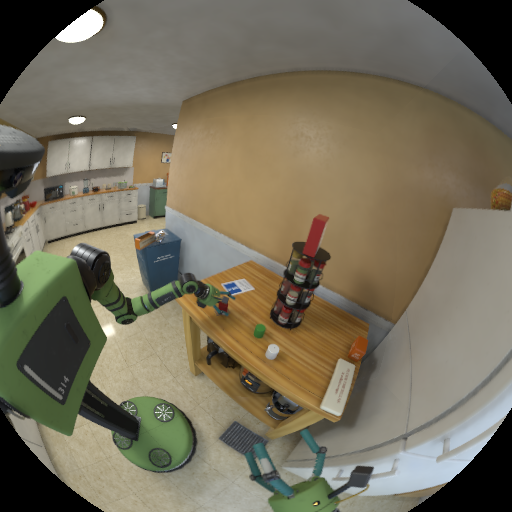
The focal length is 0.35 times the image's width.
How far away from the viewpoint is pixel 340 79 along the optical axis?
62.6cm

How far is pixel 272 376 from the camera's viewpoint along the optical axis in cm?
54.0

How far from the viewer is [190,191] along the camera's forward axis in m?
1.72

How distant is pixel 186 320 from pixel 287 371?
613 mm

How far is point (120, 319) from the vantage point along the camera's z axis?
46.8 cm

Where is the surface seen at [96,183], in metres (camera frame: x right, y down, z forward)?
(-3.845, -1.748, 2.849)

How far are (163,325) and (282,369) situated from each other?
1488mm

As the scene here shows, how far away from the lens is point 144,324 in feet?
4.96

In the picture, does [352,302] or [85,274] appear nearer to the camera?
[85,274]

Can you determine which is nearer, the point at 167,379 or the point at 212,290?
the point at 212,290

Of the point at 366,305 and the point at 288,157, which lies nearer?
the point at 366,305

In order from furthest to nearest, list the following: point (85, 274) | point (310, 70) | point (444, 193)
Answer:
point (310, 70) → point (444, 193) → point (85, 274)

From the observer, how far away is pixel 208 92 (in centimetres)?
124.7

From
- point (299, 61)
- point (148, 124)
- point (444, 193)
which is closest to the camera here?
point (444, 193)

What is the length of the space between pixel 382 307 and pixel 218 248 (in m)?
1.40

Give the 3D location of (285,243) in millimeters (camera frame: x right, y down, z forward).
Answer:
(199, -84, 1196)

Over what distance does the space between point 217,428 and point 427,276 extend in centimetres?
163.1

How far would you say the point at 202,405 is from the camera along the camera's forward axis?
3.224 feet

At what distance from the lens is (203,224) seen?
66.37 inches

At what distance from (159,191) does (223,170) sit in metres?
3.58

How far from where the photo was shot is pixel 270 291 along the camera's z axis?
3.330 feet

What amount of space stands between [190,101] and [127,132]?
3071mm

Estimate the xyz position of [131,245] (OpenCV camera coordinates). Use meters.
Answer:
(-2.349, -0.198, 2.815)
